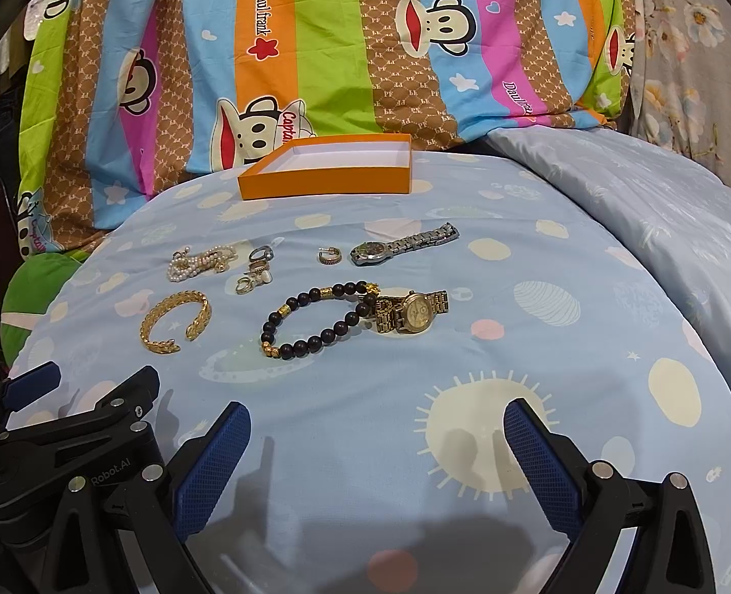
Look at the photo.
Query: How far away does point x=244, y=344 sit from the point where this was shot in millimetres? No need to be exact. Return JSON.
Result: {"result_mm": 178}
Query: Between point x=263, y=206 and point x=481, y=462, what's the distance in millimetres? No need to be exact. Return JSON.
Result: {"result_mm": 327}
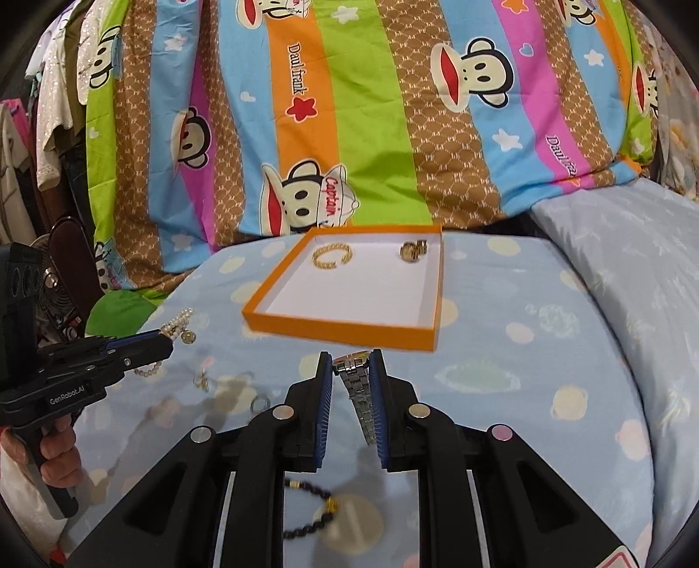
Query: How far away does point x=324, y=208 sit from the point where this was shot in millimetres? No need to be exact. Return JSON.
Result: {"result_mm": 524}
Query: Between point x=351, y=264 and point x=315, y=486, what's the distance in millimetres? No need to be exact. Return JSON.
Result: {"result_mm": 283}
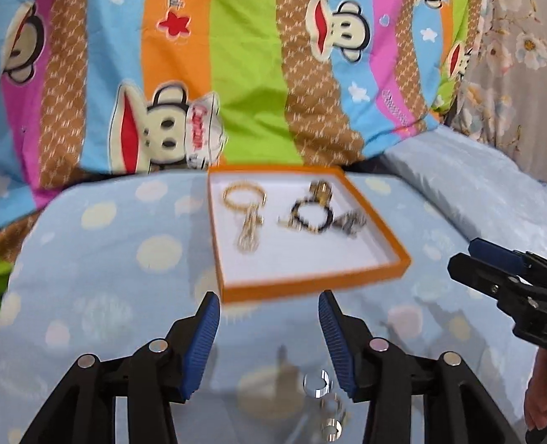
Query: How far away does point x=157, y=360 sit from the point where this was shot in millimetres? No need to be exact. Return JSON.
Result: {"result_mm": 64}
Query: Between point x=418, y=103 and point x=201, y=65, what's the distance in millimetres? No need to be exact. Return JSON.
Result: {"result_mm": 628}
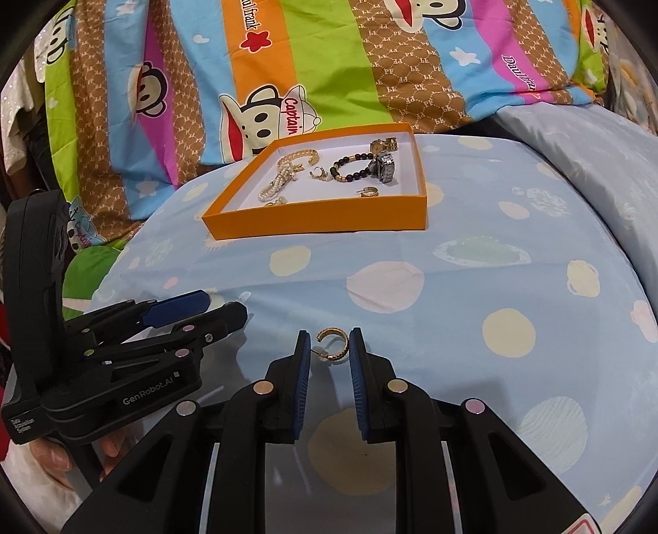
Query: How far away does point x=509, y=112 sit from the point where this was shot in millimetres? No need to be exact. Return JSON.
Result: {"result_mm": 266}
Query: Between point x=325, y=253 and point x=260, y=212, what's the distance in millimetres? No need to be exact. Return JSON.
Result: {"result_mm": 68}
